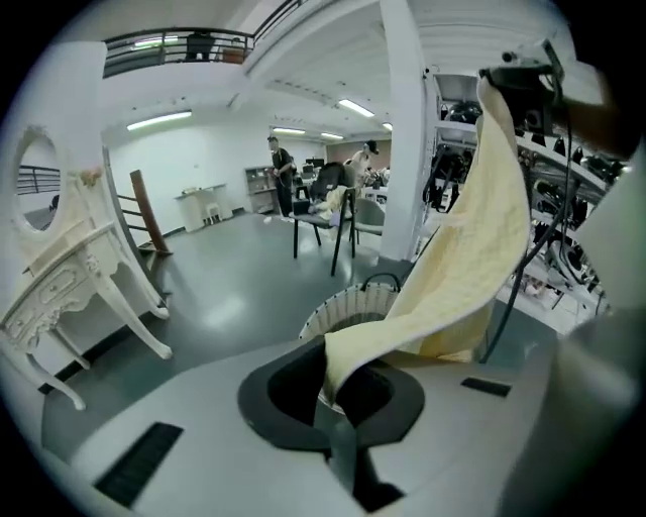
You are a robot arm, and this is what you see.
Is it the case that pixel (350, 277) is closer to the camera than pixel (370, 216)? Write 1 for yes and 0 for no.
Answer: 1
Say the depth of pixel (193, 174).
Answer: ~2.38 m
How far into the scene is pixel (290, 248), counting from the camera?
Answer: ~1.64 m
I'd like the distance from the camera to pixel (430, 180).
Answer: ~0.89 m
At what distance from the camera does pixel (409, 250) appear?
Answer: ~1.26 m
